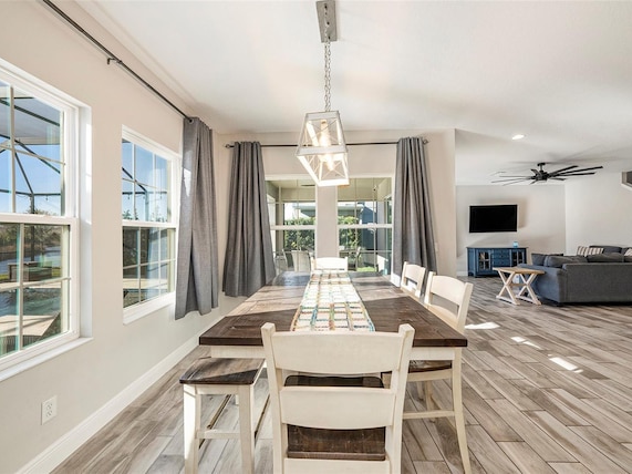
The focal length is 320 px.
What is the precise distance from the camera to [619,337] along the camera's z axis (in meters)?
3.49

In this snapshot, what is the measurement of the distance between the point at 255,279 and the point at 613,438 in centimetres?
327

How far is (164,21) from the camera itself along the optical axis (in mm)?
1961

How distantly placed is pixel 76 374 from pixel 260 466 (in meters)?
1.14

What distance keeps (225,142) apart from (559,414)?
415 cm

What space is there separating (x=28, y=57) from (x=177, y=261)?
1813mm

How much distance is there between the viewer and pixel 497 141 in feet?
14.8

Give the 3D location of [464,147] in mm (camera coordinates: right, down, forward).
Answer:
(2293, -1376, 4878)

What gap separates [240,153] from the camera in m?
3.96

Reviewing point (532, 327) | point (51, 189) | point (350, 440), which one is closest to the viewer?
point (350, 440)

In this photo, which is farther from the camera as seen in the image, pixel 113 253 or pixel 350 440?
pixel 113 253

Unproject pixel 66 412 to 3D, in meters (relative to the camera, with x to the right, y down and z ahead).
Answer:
(-1.33, 0.94, 1.70)

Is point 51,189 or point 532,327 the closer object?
point 51,189

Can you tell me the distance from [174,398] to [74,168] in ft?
5.44

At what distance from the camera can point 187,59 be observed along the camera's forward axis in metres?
2.38

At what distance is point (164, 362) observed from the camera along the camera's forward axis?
272 centimetres

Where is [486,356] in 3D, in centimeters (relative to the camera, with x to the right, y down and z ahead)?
(161, 112, 298)

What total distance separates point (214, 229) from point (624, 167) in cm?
812

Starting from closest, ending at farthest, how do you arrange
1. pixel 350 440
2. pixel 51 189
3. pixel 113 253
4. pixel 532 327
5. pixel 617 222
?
pixel 350 440 < pixel 51 189 < pixel 113 253 < pixel 532 327 < pixel 617 222

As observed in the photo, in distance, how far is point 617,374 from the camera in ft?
8.39

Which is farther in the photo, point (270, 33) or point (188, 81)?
point (188, 81)

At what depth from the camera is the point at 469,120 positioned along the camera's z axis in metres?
3.69

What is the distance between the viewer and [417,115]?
3558 mm
